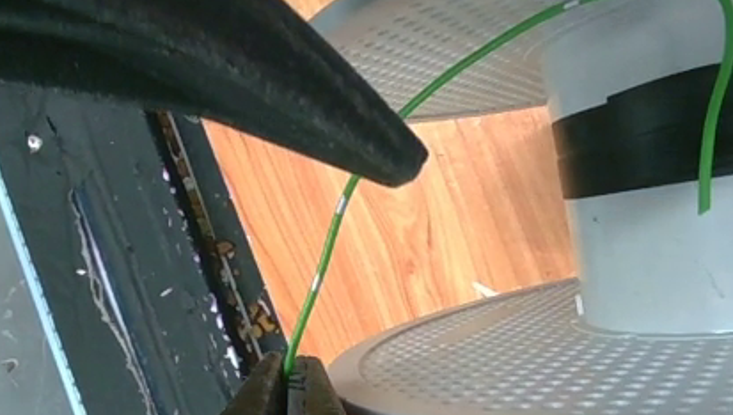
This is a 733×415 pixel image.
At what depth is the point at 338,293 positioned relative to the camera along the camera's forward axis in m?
0.339

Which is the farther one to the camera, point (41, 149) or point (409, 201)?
point (41, 149)

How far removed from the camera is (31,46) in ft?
0.317

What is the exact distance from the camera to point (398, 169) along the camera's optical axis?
9.5 cm

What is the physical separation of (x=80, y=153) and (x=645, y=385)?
1.180ft

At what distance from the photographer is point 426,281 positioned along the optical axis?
0.317m

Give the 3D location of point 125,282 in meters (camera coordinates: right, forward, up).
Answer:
(-0.130, 0.402, -0.041)

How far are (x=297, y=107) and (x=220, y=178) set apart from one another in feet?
0.988

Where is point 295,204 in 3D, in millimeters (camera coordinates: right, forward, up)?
(-33, 346, 1)

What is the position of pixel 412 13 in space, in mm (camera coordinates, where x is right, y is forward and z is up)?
(7, 116, 28)

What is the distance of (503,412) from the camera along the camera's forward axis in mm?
110

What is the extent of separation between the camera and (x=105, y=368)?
16.15 inches

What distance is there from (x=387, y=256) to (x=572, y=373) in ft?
0.663

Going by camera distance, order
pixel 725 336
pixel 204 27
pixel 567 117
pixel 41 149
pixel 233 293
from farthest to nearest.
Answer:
pixel 41 149 → pixel 233 293 → pixel 567 117 → pixel 725 336 → pixel 204 27

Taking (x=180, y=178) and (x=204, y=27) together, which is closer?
(x=204, y=27)

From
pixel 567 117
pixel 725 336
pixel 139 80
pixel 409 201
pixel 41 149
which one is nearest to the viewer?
pixel 139 80

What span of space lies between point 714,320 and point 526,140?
163 millimetres

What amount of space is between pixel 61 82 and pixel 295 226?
9.87 inches

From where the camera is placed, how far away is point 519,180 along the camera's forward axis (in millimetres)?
297

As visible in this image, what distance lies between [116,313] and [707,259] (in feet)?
1.094

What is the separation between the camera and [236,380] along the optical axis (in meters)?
0.370

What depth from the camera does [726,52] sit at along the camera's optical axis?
13.6 centimetres
